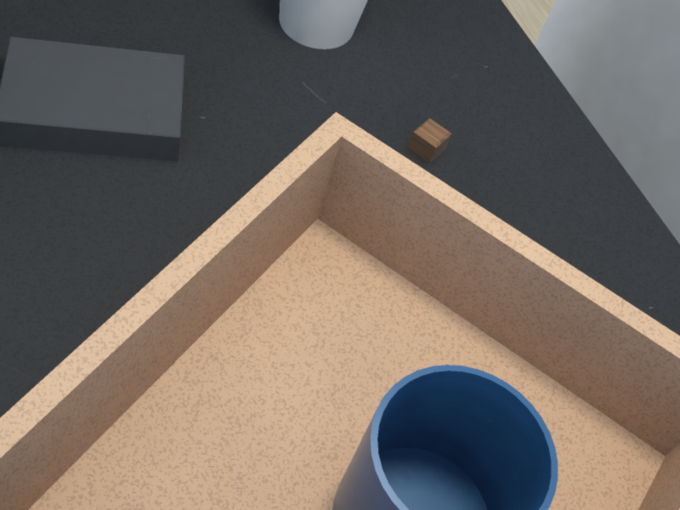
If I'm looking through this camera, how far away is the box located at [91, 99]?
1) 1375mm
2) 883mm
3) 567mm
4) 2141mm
3
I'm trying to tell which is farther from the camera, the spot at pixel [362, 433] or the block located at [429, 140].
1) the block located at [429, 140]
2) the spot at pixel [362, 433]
1
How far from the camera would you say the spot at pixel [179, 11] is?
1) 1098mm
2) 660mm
2
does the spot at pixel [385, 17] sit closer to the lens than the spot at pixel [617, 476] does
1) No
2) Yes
1
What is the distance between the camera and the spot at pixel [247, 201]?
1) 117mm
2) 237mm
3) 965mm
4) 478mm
4
